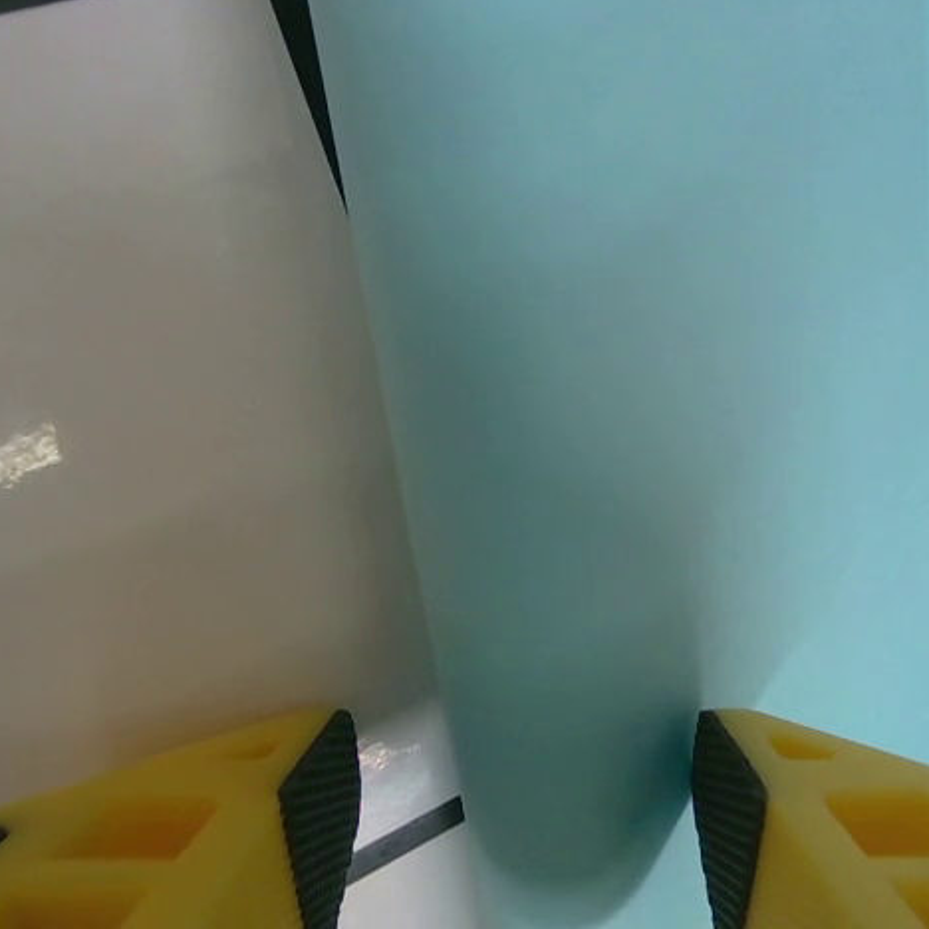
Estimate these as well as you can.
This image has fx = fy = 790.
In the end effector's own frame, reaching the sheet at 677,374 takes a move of 0.8 inches right, 1.5 inches up and 1.0 inches forward.
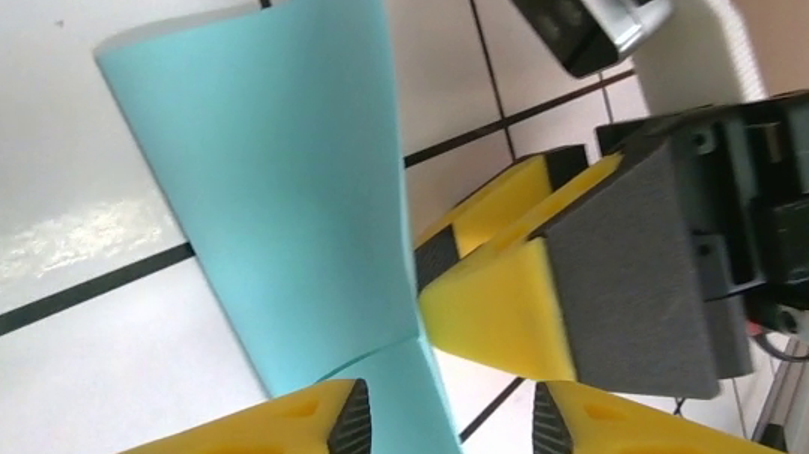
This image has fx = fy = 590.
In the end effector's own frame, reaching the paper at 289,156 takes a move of 1.8 inches left, 0.2 inches up and 3.4 inches forward.
